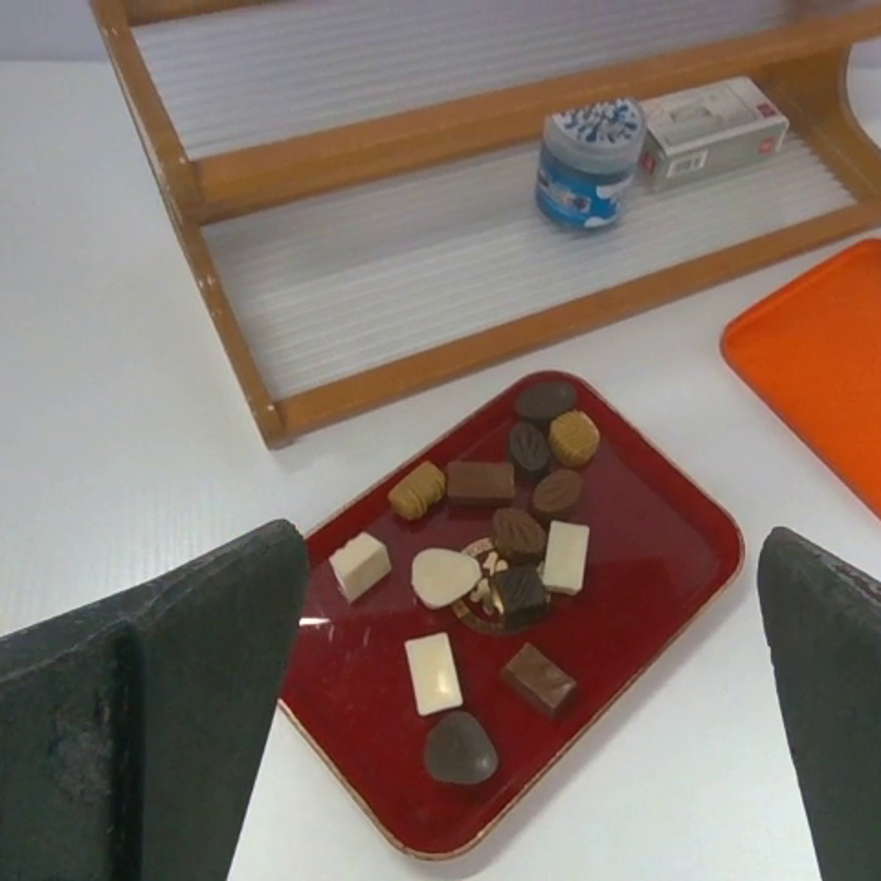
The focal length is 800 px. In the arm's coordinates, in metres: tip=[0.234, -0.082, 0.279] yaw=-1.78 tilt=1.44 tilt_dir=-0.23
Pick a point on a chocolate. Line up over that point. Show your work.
Chocolate: at (479, 481)
Spot straight below the gripper: (463, 767)
Offset right in the image ≈ -0.003 m
Offset up in the image ≈ 0.148 m
Image right, in the arm's axes = (cos(yaw), sin(yaw)) = (cos(-1.78), sin(-1.78)) = (-0.208, -0.978)
Image up, in the arm's axes = (-sin(yaw), cos(yaw)) = (0.978, -0.208)
Move = offset right × image right + offset up × image up = -0.003 × (-0.208, -0.978) + 0.148 × (0.978, -0.208) = (0.145, -0.028) m
Target = tip + move = (0.234, -0.082) + (0.145, -0.028) = (0.379, -0.110) m
Distance to move = √(0.145² + (-0.028)²) = 0.148 m
Already lined up (within 0.02 m)? 0.148 ≥ 0.02, so no
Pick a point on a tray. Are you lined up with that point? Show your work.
Tray: at (648, 553)
Spot straight below the gripper: (463, 767)
Offset right in the image ≈ 0.094 m
Offset up in the image ≈ 0.119 m
Image right, in the arm's axes = (cos(yaw), sin(yaw)) = (cos(-1.78), sin(-1.78)) = (-0.208, -0.978)
Image up, in the arm's axes = (-sin(yaw), cos(yaw)) = (0.978, -0.208)
Move = offset right × image right + offset up × image up = 0.094 × (-0.208, -0.978) + 0.119 × (0.978, -0.208) = (0.097, -0.117) m
Target = tip + move = (0.234, -0.082) + (0.097, -0.117) = (0.331, -0.199) m
Distance to move = √(0.097² + (-0.117)²) = 0.152 m
Lined up (within 0.02 m)? 0.152 ≥ 0.02, so no
